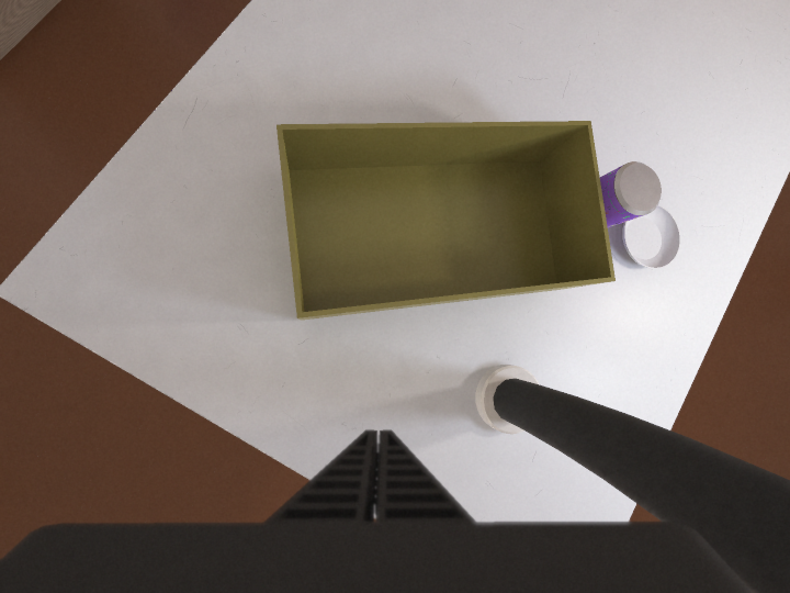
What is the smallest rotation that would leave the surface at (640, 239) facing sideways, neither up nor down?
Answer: 90 deg
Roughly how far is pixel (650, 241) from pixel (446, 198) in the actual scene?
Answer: 34 cm
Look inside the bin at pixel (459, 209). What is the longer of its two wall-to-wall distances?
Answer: 36 cm
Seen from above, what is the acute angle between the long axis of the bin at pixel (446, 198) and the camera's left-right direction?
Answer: 7 deg
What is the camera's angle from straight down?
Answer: 13 deg
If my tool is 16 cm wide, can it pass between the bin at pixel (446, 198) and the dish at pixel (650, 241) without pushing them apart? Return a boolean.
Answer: False
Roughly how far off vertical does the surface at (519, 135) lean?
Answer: 0 deg
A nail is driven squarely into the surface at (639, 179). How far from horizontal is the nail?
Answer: 90 deg
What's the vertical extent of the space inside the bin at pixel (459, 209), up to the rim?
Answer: 10 cm
